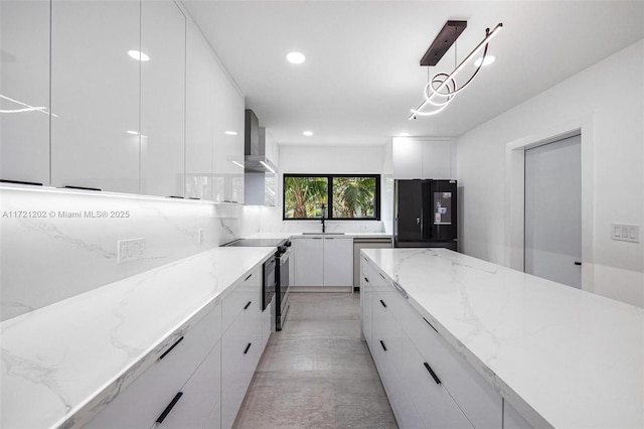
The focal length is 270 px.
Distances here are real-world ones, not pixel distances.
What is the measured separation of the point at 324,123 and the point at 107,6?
2.84 m

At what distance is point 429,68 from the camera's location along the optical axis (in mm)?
2293

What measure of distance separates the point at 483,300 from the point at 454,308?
0.19 m

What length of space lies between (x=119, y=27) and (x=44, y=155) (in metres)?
0.64

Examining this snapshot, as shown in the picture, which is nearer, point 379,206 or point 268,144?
point 268,144

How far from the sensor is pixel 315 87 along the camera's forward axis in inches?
103

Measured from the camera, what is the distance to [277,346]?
2545 millimetres

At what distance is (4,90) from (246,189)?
2.75 m

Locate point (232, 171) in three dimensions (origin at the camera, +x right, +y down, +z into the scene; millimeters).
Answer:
(-813, -391, 2502)

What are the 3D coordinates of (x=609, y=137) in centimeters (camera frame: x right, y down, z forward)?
(228, -61, 218)

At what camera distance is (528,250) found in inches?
125

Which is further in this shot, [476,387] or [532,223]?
[532,223]

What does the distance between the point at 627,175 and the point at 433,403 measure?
2.37 metres

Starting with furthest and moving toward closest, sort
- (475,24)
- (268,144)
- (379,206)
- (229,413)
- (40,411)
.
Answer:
(379,206)
(268,144)
(475,24)
(229,413)
(40,411)

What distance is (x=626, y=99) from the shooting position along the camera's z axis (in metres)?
2.06

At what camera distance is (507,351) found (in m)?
0.72

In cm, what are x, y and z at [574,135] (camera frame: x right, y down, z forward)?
(239, -75, 260)

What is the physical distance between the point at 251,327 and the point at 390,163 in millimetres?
3442

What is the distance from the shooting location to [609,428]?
469mm

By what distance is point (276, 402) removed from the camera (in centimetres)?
181

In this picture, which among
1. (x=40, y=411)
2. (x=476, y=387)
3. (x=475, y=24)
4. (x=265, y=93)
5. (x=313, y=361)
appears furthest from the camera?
(x=265, y=93)

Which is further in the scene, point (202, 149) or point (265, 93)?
point (265, 93)

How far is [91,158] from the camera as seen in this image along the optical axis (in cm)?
94
